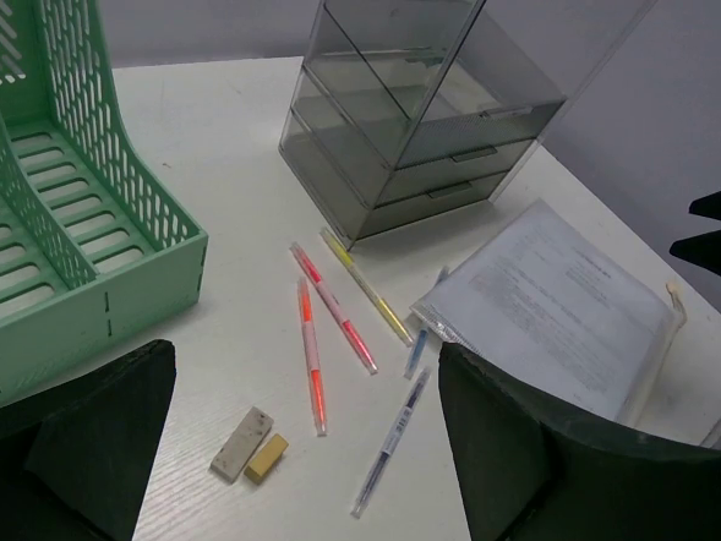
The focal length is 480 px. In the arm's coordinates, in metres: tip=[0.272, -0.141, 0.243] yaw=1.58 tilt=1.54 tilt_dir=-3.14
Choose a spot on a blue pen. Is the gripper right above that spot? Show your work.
Blue pen: at (402, 421)
Where the gripper would land: (209, 522)
Error right in the picture ≈ 0.151 m
Error up in the picture ≈ 0.092 m
Picture right, in the arm's axes = (cos(yaw), sin(yaw)) = (cos(1.58), sin(1.58)) = (-0.009, 1.000)
Picture up, in the arm's axes = (-sin(yaw), cos(yaw)) = (-1.000, -0.009)
Move = error right × picture right + error up × picture up = 0.151 × (-0.009, 1.000) + 0.092 × (-1.000, -0.009) = (-0.093, 0.150) m
Goal = tip + move = (0.272, -0.141) + (-0.093, 0.150) = (0.179, 0.009) m
Length of the move = √((-0.093)² + 0.150²) = 0.176 m
Lined up (within 0.02 m)? 0.176 ≥ 0.02, so no
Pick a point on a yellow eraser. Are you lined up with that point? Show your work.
Yellow eraser: at (263, 462)
Where the gripper would land: (209, 522)
Error right in the picture ≈ 0.030 m
Error up in the picture ≈ 0.039 m
Picture right, in the arm's axes = (cos(yaw), sin(yaw)) = (cos(1.58), sin(1.58)) = (-0.009, 1.000)
Picture up, in the arm's axes = (-sin(yaw), cos(yaw)) = (-1.000, -0.009)
Move = error right × picture right + error up × picture up = 0.030 × (-0.009, 1.000) + 0.039 × (-1.000, -0.009) = (-0.039, 0.030) m
Goal = tip + move = (0.272, -0.141) + (-0.039, 0.030) = (0.233, -0.111) m
Length of the move = √((-0.039)² + 0.030²) = 0.049 m
Lined up (within 0.02 m)? 0.049 ≥ 0.02, so no
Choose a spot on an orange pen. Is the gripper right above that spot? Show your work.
Orange pen: at (307, 324)
Where the gripper would land: (209, 522)
Error right in the picture ≈ 0.063 m
Error up in the picture ≈ 0.170 m
Picture right, in the arm's axes = (cos(yaw), sin(yaw)) = (cos(1.58), sin(1.58)) = (-0.009, 1.000)
Picture up, in the arm's axes = (-sin(yaw), cos(yaw)) = (-1.000, -0.009)
Move = error right × picture right + error up × picture up = 0.063 × (-0.009, 1.000) + 0.170 × (-1.000, -0.009) = (-0.171, 0.061) m
Goal = tip + move = (0.272, -0.141) + (-0.171, 0.061) = (0.101, -0.080) m
Length of the move = √((-0.171)² + 0.061²) = 0.182 m
Lined up (within 0.02 m)? 0.182 ≥ 0.02, so no
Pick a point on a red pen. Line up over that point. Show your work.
Red pen: at (301, 257)
Where the gripper would land: (209, 522)
Error right in the picture ≈ 0.053 m
Error up in the picture ≈ 0.251 m
Picture right, in the arm's axes = (cos(yaw), sin(yaw)) = (cos(1.58), sin(1.58)) = (-0.009, 1.000)
Picture up, in the arm's axes = (-sin(yaw), cos(yaw)) = (-1.000, -0.009)
Move = error right × picture right + error up × picture up = 0.053 × (-0.009, 1.000) + 0.251 × (-1.000, -0.009) = (-0.251, 0.051) m
Goal = tip + move = (0.272, -0.141) + (-0.251, 0.051) = (0.021, -0.090) m
Length of the move = √((-0.251)² + 0.051²) = 0.256 m
Lined up already (within 0.02 m)? 0.256 ≥ 0.02, so no
